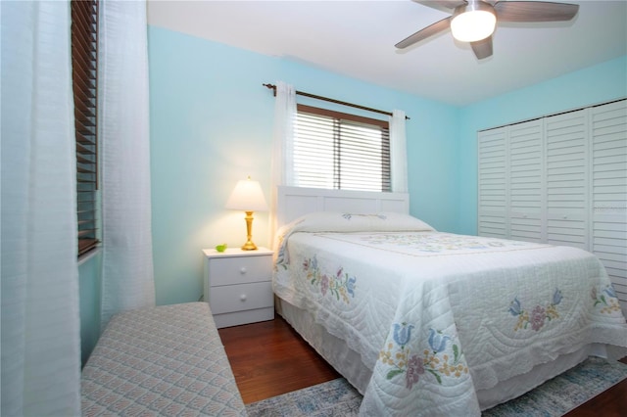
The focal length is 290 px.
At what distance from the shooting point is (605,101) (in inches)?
110

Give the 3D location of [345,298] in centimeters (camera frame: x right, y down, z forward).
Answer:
(16, 46, 149)

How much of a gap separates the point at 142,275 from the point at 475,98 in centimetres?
418

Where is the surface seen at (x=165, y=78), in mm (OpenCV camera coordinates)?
(-1251, -1094, 2465)

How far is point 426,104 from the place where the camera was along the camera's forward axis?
3902 mm

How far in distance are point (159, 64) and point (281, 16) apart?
1.10 metres

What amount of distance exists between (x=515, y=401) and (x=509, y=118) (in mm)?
3266

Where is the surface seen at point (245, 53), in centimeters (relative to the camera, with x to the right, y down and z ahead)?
(-64, -147, 276)

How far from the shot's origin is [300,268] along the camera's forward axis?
2.06m

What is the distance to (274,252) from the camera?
2.49 meters

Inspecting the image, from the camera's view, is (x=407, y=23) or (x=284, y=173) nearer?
(x=407, y=23)

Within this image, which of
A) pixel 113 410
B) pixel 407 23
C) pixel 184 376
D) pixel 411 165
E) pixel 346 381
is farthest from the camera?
pixel 411 165

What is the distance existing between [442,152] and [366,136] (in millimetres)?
1326

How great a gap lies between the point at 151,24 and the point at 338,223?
7.42ft

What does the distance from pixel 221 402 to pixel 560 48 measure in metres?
3.63

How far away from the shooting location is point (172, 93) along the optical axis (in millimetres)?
2490

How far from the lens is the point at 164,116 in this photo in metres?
2.46

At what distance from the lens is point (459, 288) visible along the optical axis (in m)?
1.14

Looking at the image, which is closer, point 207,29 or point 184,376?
point 184,376

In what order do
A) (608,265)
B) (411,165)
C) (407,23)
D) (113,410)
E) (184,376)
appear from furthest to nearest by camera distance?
1. (411,165)
2. (608,265)
3. (407,23)
4. (184,376)
5. (113,410)

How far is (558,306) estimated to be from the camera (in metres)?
1.44

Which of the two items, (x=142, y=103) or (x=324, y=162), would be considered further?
(x=324, y=162)

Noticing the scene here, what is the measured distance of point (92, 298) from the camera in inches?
55.8
